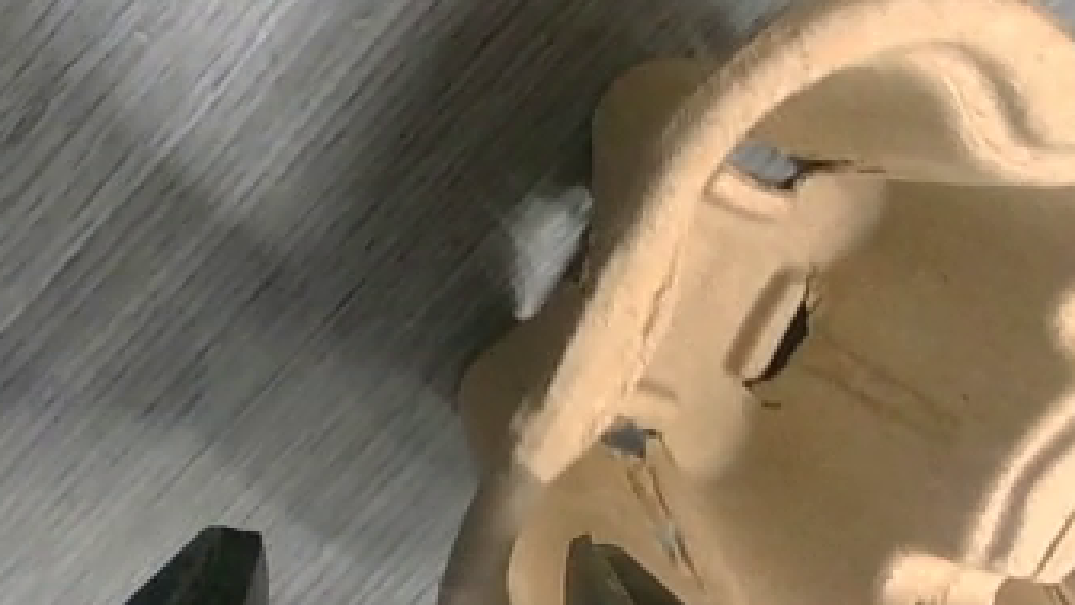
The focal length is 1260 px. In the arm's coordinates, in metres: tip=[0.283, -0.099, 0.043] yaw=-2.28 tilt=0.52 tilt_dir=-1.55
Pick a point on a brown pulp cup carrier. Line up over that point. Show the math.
Brown pulp cup carrier: at (919, 404)
Spot straight below the gripper: (413, 564)
Gap right in the image ≈ 0.086 m
Gap up in the image ≈ -0.004 m
Image right, in the arm's axes = (cos(yaw), sin(yaw)) = (cos(-2.28), sin(-2.28)) = (-0.651, -0.759)
Image up, in the arm's axes = (-sin(yaw), cos(yaw)) = (0.759, -0.651)
Move = gap right * image right + gap up * image up = 0.086 * (-0.651, -0.759) + (-0.004) * (0.759, -0.651) = (-0.059, -0.063) m
New position = tip + move = (0.283, -0.099) + (-0.059, -0.063) = (0.224, -0.162) m
Length of the move = sqrt((-0.059)^2 + (-0.063)^2) = 0.086 m
Lined up to begin with (within 0.02 m)? 0.086 >= 0.02, so no
